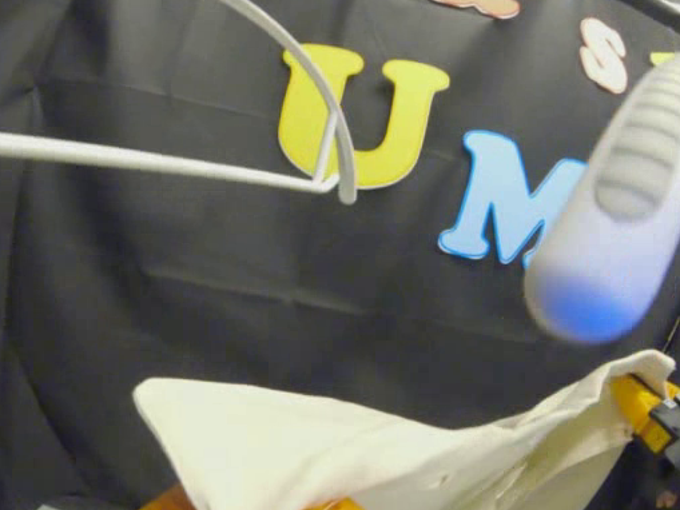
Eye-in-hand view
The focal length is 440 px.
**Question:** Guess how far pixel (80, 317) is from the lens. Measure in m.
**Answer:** It's 0.797 metres away.

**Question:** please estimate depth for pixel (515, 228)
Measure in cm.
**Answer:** Approximately 90.1 centimetres.

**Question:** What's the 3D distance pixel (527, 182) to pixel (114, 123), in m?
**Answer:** Roughly 0.908 metres in a straight line.

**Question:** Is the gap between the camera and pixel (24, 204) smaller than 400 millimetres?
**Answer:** No.

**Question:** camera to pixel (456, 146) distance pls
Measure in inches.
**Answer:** Pixel (456, 146) sits about 34.2 inches away.

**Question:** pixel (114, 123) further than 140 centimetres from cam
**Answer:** No.

